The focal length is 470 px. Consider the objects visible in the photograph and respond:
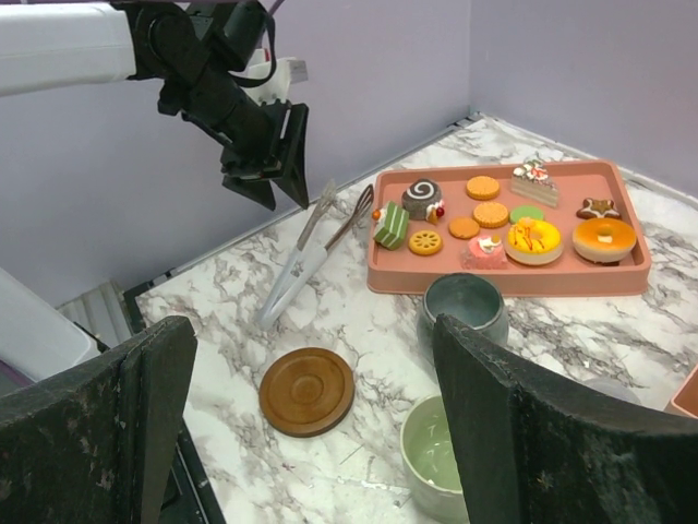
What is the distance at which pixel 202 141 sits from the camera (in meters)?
0.692

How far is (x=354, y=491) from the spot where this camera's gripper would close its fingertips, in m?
0.368

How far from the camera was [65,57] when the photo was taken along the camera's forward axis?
0.328 meters

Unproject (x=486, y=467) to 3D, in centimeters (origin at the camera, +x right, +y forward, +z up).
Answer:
(2.9, 10.0, -4.3)

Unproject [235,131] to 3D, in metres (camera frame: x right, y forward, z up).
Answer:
(-0.116, 0.476, 0.132)

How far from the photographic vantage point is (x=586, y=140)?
0.775 m

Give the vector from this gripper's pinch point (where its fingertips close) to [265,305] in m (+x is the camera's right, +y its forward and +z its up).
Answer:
(-0.102, 0.490, -0.039)

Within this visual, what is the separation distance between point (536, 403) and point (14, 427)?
8.0 centimetres

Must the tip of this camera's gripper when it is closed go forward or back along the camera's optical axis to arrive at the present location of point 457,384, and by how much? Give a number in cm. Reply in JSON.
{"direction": "back", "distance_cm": 2.7}

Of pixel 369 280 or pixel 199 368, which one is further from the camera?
pixel 369 280

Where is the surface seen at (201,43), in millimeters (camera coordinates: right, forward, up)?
(-128, 404, 190)

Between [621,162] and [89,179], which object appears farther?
[621,162]

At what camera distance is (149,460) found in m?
0.109

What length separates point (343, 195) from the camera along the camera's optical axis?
0.799 meters

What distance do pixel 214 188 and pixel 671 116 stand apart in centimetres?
65.6

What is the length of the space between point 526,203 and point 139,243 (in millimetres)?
581

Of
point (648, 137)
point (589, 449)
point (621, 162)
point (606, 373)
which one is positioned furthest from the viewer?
point (621, 162)

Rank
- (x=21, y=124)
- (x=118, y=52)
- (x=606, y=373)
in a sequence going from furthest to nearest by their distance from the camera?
(x=21, y=124) → (x=606, y=373) → (x=118, y=52)

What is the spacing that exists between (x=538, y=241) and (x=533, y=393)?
545mm

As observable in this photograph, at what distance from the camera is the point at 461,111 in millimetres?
962

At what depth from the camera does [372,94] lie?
2.683ft

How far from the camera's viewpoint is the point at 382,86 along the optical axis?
820 millimetres

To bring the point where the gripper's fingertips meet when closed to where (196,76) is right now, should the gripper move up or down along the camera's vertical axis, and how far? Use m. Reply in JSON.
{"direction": "up", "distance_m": 0.183}

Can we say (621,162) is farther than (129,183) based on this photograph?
Yes

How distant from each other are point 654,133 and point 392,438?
0.559 m

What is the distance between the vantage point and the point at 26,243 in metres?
0.628

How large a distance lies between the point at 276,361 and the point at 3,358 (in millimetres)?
280
